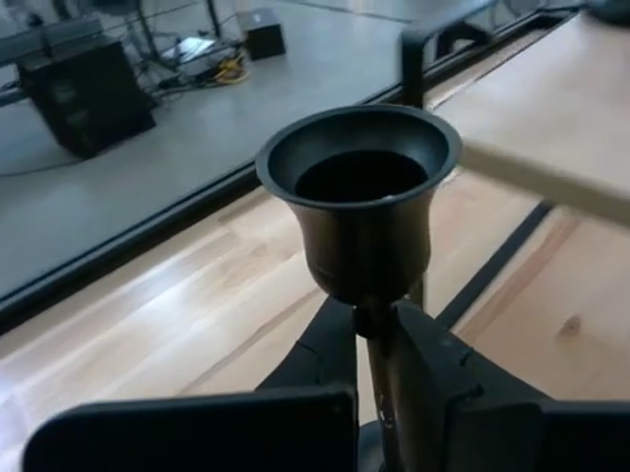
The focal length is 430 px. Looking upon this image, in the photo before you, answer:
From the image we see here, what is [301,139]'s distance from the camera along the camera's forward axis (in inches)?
3.71

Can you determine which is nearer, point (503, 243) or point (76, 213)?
point (503, 243)

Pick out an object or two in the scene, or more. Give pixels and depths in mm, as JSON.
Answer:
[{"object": "black candle stick holder", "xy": [361, 172], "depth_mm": 99}]

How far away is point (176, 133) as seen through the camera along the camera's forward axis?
8.229 feet

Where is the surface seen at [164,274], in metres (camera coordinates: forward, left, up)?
(0.355, 0.122, -0.032)

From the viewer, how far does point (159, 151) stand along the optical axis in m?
2.365

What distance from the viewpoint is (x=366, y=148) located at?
0.317 ft

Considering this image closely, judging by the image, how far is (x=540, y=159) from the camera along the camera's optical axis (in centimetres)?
15.6

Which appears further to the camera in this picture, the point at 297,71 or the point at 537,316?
the point at 297,71

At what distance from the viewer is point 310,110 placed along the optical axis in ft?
8.298

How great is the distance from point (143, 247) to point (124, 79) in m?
2.349

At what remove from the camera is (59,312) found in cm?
33.6

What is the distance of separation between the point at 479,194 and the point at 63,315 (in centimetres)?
36.4

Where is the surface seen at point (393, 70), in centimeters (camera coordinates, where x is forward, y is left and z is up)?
(283.5, -52.9, 111.7)

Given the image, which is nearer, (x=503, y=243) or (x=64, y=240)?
(x=503, y=243)

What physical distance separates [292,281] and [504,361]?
162 mm

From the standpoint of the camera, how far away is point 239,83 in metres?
2.975

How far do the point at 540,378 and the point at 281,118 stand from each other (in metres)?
2.410
